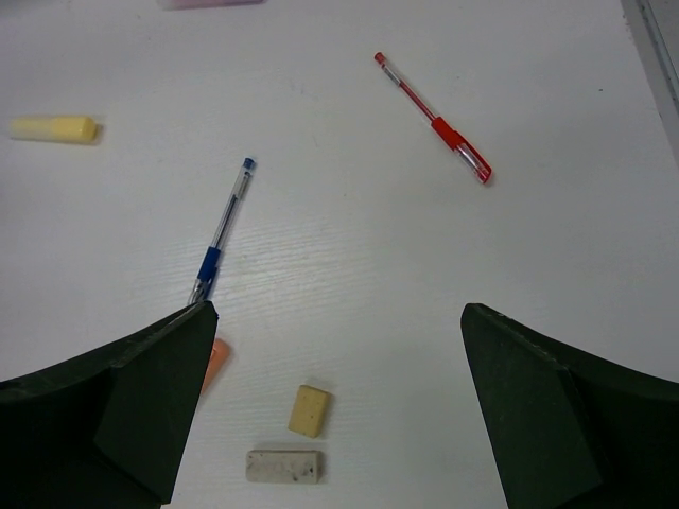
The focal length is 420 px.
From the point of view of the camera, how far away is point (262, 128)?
374 mm

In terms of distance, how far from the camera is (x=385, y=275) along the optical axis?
0.320m

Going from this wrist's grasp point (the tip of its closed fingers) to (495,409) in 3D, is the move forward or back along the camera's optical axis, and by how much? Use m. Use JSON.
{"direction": "back", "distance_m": 0.033}

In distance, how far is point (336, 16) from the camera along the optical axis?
0.382 m

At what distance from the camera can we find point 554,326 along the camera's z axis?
11.24 inches

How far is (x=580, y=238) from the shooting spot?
294 millimetres

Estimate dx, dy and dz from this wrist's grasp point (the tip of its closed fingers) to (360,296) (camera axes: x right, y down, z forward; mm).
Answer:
(18, 13, 171)

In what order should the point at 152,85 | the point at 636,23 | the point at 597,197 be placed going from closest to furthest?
the point at 597,197, the point at 636,23, the point at 152,85

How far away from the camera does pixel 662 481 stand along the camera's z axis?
0.059 meters

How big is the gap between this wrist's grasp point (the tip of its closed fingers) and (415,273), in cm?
17.6

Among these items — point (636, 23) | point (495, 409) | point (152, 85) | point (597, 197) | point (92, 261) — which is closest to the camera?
point (495, 409)

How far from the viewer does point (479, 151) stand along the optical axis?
12.78 inches

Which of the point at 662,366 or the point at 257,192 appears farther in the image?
the point at 257,192

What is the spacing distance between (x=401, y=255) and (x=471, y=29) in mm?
203

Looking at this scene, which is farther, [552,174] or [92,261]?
[92,261]

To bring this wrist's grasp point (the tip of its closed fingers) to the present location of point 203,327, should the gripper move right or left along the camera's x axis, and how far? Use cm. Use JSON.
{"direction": "left", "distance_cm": 4.4}

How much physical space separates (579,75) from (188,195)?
1.108ft

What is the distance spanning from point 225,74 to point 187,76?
0.136 ft

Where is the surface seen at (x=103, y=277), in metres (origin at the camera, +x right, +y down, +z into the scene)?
(-0.212, 0.022, 0.378)

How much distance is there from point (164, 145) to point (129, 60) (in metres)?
0.115

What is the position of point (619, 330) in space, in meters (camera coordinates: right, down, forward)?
(0.189, 0.052, 0.276)

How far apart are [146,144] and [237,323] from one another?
20.0cm

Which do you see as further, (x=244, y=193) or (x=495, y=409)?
(x=244, y=193)

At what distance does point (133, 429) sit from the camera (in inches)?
3.65

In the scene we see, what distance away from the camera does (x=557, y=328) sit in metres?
0.285

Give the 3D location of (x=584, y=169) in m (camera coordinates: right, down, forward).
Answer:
(0.182, -0.061, 0.304)

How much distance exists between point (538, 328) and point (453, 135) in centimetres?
15.6
